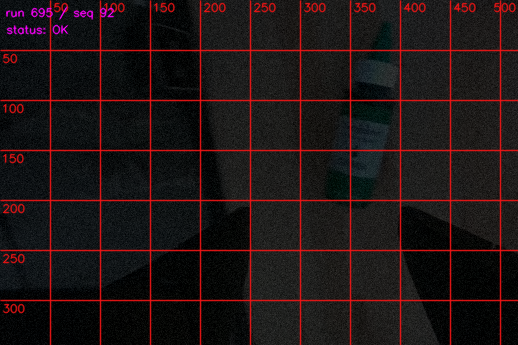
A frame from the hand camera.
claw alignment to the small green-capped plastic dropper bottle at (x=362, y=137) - Right by 3 cm and up by 1 cm
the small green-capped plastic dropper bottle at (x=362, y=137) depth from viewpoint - 20 cm
